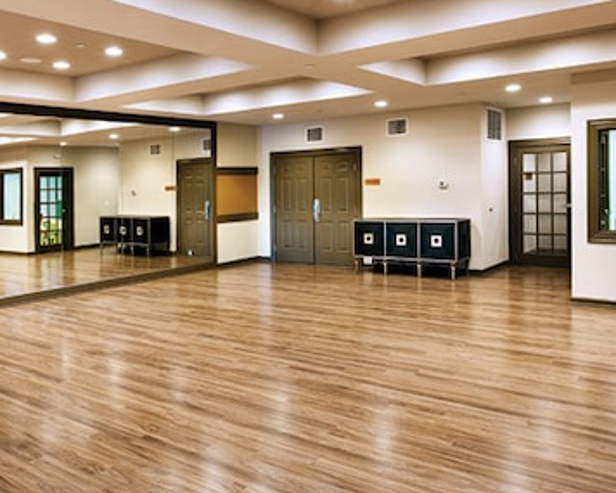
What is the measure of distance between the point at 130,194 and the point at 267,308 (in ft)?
13.8

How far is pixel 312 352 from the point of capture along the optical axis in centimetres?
550

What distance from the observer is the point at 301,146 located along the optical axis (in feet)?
37.9

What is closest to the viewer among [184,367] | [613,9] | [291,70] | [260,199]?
[613,9]

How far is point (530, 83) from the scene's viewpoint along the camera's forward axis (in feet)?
25.0

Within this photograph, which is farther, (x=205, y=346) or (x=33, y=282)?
(x=33, y=282)

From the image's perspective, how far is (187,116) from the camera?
403 inches

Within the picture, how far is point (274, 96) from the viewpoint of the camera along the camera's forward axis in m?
9.09

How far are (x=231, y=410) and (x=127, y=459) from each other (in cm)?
83

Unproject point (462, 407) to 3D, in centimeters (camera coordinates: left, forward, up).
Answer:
(-104, 405, -107)

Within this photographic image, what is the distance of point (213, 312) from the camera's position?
736cm

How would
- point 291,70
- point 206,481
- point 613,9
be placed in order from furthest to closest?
point 291,70 → point 613,9 → point 206,481

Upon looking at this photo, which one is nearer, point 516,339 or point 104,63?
point 516,339

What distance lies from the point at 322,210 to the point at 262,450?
8126 mm

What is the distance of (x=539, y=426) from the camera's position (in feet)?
12.1

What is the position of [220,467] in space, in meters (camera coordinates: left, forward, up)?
(0.46, 3.31, -1.18)

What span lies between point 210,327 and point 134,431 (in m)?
2.73

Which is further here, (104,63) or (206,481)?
(104,63)

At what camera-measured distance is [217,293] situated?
28.6 ft

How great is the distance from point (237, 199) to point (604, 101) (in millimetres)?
6862

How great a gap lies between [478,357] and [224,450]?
8.48 ft

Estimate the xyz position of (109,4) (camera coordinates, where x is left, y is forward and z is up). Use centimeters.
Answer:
(134, 403, 165)

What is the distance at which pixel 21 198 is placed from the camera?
29.1 feet
